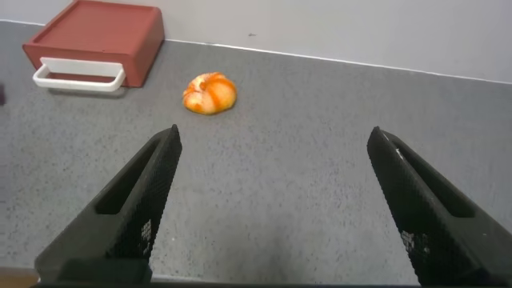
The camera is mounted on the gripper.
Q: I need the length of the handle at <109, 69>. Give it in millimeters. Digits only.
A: 156
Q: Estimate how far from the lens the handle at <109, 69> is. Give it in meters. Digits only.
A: 0.496
